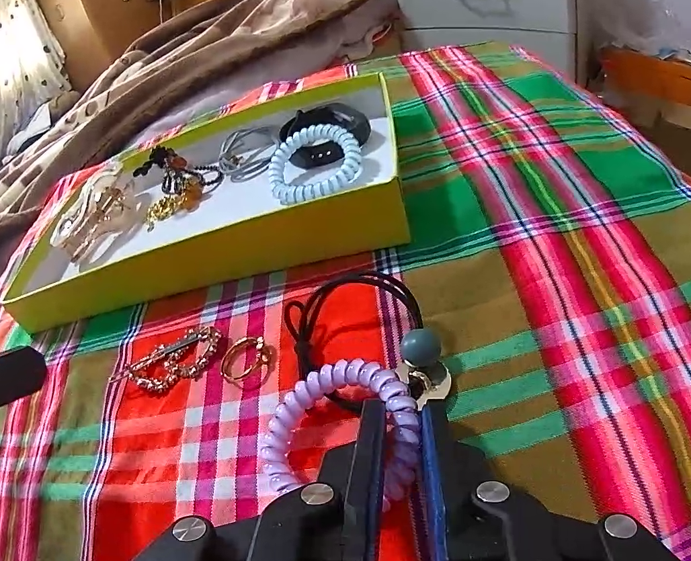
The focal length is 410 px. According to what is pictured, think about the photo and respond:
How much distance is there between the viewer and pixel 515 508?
0.07 metres

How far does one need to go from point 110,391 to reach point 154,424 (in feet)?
0.13

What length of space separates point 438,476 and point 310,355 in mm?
82

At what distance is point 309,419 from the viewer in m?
0.14

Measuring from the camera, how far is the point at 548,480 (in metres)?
0.10

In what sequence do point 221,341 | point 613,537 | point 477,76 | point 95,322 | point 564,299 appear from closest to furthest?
1. point 613,537
2. point 564,299
3. point 221,341
4. point 95,322
5. point 477,76

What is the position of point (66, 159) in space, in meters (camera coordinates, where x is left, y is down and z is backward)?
(0.449, -0.197, -0.531)

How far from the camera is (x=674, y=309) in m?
0.12

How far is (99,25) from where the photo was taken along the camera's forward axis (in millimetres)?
1432

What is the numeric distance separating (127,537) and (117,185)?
24.7 cm

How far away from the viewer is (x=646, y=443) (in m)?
0.09

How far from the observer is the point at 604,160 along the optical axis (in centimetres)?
18.4

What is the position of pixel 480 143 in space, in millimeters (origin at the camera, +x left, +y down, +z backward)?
(-76, -81, -221)

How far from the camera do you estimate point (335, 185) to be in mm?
215

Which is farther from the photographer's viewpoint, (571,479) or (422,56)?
(422,56)

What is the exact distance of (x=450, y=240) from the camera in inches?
6.92

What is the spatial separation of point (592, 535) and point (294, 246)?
0.15 metres

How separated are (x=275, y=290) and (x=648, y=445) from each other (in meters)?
0.16

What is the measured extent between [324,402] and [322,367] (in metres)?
0.01

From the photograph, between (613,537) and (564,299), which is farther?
(564,299)

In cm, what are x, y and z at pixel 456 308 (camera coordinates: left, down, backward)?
(-4.1, 1.0, -15.0)

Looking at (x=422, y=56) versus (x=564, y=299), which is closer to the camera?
(x=564, y=299)

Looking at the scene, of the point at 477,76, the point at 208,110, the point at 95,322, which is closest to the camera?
the point at 95,322
